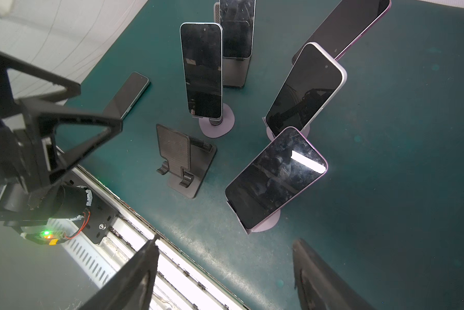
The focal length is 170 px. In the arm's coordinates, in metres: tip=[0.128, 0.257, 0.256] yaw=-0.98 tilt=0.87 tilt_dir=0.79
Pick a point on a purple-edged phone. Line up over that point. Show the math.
Purple-edged phone: at (276, 179)
Going straight down, the gripper lands at: (250, 232)
Error right in the picture ~ 0.042 m
Error up in the picture ~ 0.063 m
Picture right, in the arm's axes = (cos(yaw), sin(yaw)) = (cos(-0.98), sin(-0.98)) = (0.557, -0.830)
Picture up, in the arm's axes = (-sin(yaw), cos(yaw)) = (0.830, 0.557)
Move = error right * picture right + error up * picture up = 0.042 * (0.557, -0.830) + 0.063 * (0.830, 0.557) = (0.076, 0.000) m
Target = tip + move = (0.128, 0.257) + (0.076, 0.000) = (0.204, 0.257) m
Distance to move = sqrt(0.076**2 + 0.000**2) = 0.076 m
Lined up before the move (within 0.02 m)? 0.076 >= 0.02, so no
